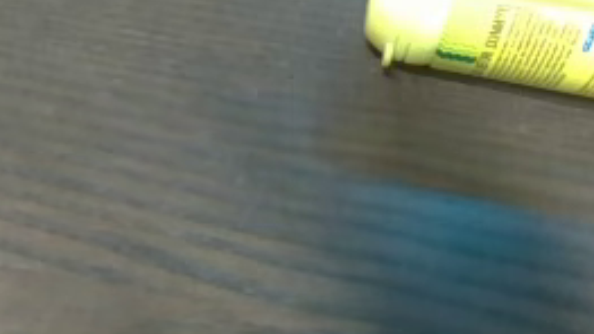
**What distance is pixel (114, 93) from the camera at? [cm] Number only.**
21.5

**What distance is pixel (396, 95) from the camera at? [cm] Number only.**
21.9

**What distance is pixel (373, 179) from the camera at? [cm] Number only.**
20.4

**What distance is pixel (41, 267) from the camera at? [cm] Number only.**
18.7

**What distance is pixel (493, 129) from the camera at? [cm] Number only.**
21.4

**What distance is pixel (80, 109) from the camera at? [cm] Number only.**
21.2

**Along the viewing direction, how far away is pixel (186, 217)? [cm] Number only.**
19.6

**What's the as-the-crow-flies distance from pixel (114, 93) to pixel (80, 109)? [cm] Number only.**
1.1

